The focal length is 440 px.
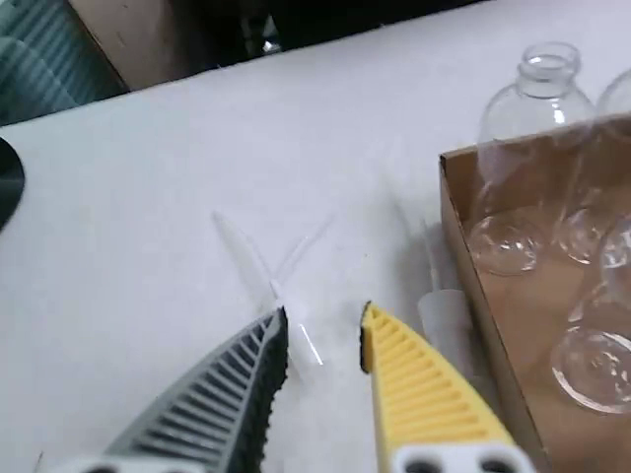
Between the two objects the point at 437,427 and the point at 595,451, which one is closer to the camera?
the point at 437,427

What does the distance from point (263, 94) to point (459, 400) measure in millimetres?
342

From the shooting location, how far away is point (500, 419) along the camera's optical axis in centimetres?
19.2

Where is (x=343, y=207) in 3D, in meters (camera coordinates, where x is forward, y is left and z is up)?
(0.286, -0.018, 0.019)

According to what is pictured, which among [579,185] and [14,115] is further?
[14,115]

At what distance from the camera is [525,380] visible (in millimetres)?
198

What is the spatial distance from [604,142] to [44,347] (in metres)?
0.315

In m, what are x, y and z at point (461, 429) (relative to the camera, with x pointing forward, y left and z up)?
(0.085, -0.028, -0.037)

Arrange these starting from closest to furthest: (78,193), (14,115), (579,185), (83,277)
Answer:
(579,185)
(83,277)
(78,193)
(14,115)

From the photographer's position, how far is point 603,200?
235 mm

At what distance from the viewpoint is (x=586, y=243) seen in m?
0.227

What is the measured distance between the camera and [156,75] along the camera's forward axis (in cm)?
97.7

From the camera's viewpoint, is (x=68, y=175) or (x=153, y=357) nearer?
(x=153, y=357)

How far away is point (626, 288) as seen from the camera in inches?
5.13

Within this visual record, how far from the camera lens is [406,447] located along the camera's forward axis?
0.082m

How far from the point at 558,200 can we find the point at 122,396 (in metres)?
0.246

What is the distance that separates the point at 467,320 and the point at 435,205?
8.5cm

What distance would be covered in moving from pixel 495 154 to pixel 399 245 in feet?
0.296

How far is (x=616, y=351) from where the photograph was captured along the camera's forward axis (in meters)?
0.195

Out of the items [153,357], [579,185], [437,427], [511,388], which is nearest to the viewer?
[437,427]

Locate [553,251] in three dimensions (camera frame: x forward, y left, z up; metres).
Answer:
(0.231, -0.123, -0.008)

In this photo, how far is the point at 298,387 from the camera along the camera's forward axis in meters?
0.221

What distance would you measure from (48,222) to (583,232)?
365mm
